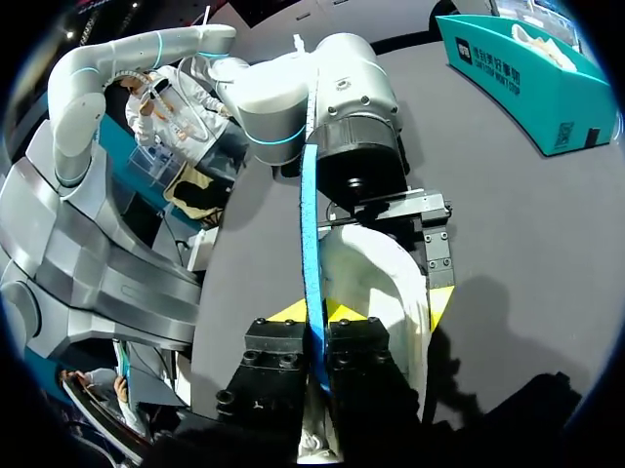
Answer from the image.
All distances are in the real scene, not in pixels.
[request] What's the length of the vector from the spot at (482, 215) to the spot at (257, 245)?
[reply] Around 32.4 centimeters.
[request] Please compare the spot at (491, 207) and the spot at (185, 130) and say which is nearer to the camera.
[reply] The spot at (491, 207).
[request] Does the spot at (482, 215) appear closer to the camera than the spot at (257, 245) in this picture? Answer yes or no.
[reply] Yes.
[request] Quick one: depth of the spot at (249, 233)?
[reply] Around 35.9 centimeters.
